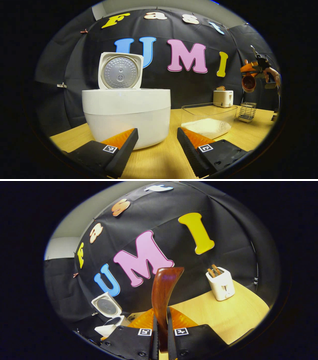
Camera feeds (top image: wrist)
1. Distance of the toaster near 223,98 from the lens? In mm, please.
594
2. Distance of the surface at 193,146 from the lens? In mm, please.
73
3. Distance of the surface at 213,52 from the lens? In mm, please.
601
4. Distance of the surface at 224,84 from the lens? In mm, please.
682
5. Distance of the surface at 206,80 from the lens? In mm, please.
661
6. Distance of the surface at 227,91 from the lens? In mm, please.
560
